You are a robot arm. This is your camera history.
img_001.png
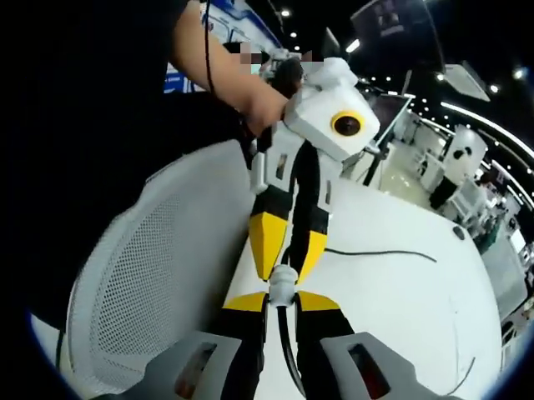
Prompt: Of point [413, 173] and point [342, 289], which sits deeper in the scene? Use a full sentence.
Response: Of the pair point [413, 173] and point [342, 289], the one farther out is point [413, 173].

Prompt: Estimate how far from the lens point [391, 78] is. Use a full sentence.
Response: The picture puts point [391, 78] at a depth of 3.153 metres.

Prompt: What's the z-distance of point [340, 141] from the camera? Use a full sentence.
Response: The camera sees point [340, 141] at a depth of 0.133 metres.

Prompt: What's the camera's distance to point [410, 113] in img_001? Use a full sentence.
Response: The estimated depth of point [410, 113] in img_001 from the camera is 3.598 metres.

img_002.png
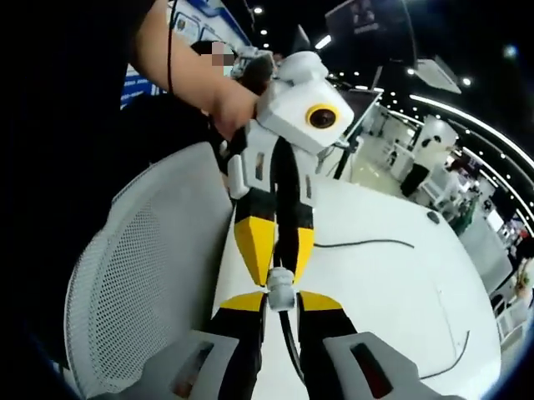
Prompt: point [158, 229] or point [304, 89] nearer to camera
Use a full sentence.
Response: Comparing point [158, 229] and point [304, 89], the smaller distance from the camera belongs to point [304, 89].

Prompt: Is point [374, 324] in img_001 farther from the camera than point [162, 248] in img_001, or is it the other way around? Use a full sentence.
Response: Between point [374, 324] in img_001 and point [162, 248] in img_001, the greater distance from the camera belongs to point [374, 324] in img_001.

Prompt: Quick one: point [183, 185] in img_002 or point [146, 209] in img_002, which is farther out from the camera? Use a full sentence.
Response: Between point [146, 209] in img_002 and point [183, 185] in img_002, the greater distance from the camera belongs to point [183, 185] in img_002.

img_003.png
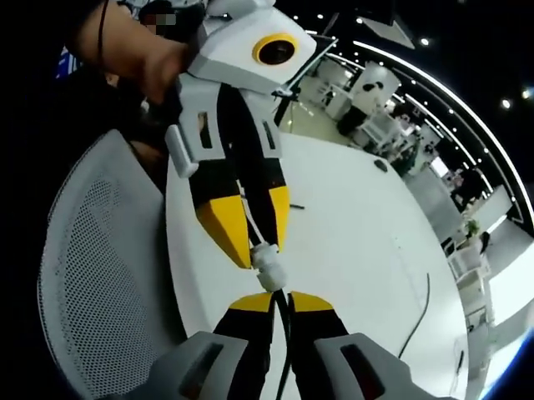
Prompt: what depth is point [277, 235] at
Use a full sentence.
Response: From the lens, point [277, 235] is about 0.123 metres away.

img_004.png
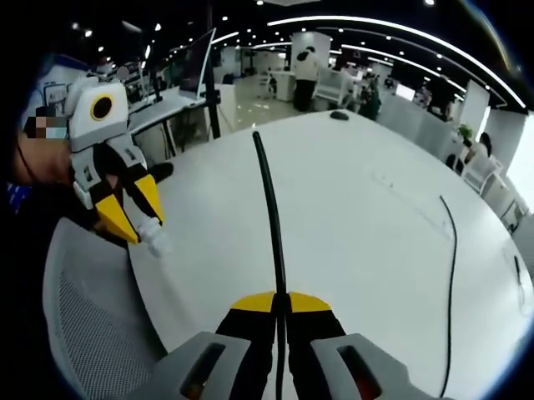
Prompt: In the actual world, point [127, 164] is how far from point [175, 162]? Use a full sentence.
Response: The distance of point [127, 164] from point [175, 162] is about 0.374 metres.

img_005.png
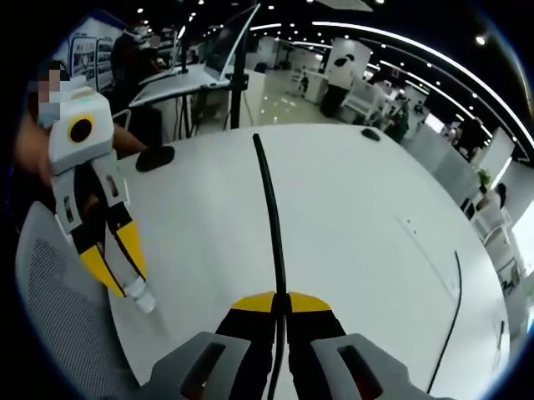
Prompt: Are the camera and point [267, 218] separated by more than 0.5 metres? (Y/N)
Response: N.

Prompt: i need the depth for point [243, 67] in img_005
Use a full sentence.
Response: Point [243, 67] in img_005 is at a depth of 0.425 metres.

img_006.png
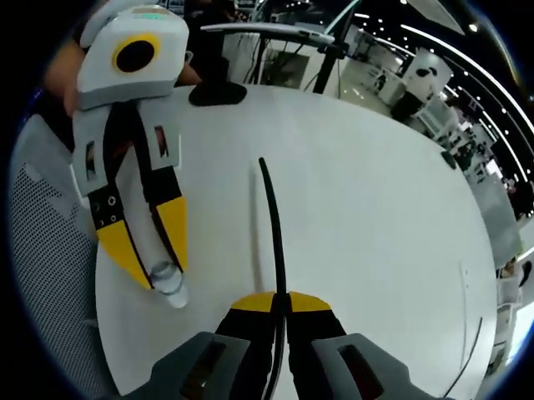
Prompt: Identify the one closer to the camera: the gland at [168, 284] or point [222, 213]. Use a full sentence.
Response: Between the gland at [168, 284] and point [222, 213], the lens is nearest to the gland at [168, 284].

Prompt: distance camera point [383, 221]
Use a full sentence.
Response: The range from the camera to point [383, 221] is 0.200 metres.

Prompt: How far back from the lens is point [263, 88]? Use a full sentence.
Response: The z-distance from the camera to point [263, 88] is 0.309 metres.

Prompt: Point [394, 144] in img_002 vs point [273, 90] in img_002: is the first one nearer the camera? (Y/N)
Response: N.

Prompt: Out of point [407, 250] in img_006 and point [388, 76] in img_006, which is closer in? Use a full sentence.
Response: Out of point [407, 250] in img_006 and point [388, 76] in img_006, closest to the camera is point [407, 250] in img_006.

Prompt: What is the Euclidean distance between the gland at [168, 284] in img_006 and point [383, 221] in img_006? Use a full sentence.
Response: The segment joining the gland at [168, 284] in img_006 and point [383, 221] in img_006 has a length of 0.238 metres.

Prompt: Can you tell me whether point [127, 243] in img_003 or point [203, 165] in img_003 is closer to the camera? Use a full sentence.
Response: Of point [203, 165] in img_003 and point [127, 243] in img_003, the one nearer the lens is point [203, 165] in img_003.

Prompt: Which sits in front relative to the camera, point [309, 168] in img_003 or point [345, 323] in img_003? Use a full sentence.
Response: Of point [309, 168] in img_003 and point [345, 323] in img_003, nearest the camera position is point [345, 323] in img_003.

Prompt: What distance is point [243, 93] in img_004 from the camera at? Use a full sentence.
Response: Seen from the camera, point [243, 93] in img_004 lies at a depth of 4.037 metres.

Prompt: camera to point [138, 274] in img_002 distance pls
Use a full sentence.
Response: The distance between the lens and point [138, 274] in img_002 is 0.152 metres.

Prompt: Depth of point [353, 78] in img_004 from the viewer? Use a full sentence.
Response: From the lens, point [353, 78] in img_004 is about 2.230 metres away.

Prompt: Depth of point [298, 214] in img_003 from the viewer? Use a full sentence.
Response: Point [298, 214] in img_003 appears at a camera distance of 0.381 metres.

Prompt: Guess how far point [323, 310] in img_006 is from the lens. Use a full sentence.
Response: Judging by eye, point [323, 310] in img_006 is 0.075 metres from the camera.

